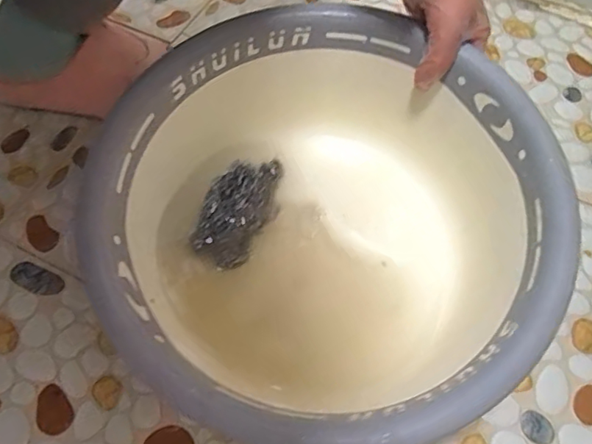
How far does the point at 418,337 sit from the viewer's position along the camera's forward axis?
43.0 centimetres

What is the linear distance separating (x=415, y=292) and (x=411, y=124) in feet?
0.500

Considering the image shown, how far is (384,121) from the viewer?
0.495 meters

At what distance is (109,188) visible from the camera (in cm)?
39.5

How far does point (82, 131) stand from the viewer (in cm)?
56.9

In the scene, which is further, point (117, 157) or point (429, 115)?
point (429, 115)

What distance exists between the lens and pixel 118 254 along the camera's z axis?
15.03 inches

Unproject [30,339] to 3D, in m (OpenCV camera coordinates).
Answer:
(-0.225, 0.100, 0.450)

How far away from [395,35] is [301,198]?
162 millimetres

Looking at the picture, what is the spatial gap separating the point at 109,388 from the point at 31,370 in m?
0.069

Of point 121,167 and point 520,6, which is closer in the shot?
point 121,167

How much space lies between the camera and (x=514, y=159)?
16.30 inches

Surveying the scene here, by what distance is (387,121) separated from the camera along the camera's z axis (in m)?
0.494

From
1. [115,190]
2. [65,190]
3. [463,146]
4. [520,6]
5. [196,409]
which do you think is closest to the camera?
[196,409]

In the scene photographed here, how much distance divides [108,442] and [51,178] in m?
0.268

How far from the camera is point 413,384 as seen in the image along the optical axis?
16.16 inches

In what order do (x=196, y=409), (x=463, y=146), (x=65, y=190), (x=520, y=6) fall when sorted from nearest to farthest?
(x=196, y=409)
(x=463, y=146)
(x=65, y=190)
(x=520, y=6)

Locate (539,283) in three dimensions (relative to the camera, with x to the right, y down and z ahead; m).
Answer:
(0.168, 0.042, 0.365)

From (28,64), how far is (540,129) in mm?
483

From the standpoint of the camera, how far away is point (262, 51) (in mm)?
462

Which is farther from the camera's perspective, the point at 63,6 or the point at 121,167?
the point at 63,6

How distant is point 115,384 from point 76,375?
0.034m

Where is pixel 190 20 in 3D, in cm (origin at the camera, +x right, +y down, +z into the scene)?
(-13.2, -25.4, 67.1)
